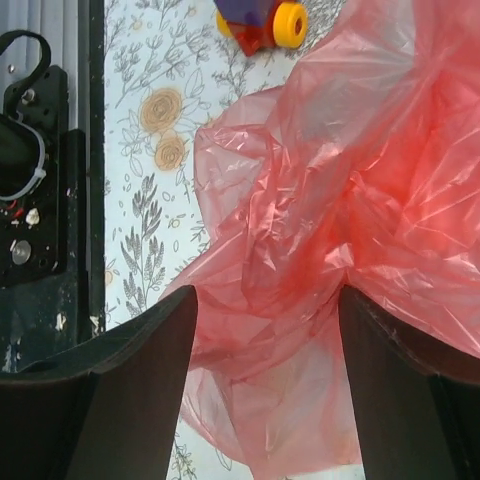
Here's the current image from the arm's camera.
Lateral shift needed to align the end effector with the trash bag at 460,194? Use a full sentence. The left-right offset of the trash bag at 460,194 with respect to the end effector is 9.5 cm right.
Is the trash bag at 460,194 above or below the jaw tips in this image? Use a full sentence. The trash bag at 460,194 appears above the jaw tips in the image.
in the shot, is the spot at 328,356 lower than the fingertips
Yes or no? Yes.
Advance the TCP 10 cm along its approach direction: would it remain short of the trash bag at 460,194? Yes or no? no
